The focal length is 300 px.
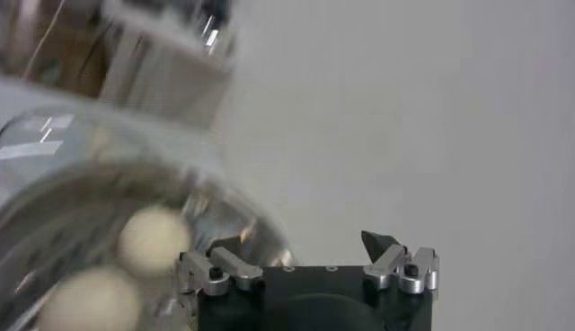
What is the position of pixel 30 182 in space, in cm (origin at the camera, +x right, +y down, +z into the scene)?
(-41.6, 1.8, 46.9)

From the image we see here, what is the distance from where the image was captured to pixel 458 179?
1.427 feet

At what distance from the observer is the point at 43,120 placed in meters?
0.575

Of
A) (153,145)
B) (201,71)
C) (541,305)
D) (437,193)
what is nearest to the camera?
(541,305)

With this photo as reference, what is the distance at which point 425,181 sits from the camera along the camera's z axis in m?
0.469

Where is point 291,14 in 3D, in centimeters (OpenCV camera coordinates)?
(0.4, -40.0, 75.6)

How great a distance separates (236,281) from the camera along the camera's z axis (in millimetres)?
153

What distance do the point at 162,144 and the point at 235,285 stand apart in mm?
648

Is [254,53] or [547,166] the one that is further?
[254,53]

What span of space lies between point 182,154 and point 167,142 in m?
0.049

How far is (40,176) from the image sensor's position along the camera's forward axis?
19.10 inches

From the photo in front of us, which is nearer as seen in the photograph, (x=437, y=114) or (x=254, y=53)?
(x=437, y=114)

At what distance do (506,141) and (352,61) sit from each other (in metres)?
0.319

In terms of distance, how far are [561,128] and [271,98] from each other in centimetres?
57.2

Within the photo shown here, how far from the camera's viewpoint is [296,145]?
684 millimetres

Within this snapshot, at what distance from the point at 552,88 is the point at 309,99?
1.381ft

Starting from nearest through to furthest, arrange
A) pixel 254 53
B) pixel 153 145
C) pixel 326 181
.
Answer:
pixel 326 181, pixel 153 145, pixel 254 53

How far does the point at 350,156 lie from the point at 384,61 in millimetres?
187

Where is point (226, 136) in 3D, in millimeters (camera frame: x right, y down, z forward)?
(-189, -104, 889)

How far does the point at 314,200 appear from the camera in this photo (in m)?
0.624

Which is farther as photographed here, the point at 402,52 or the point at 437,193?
the point at 402,52

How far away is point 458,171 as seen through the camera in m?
0.436

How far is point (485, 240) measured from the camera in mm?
401
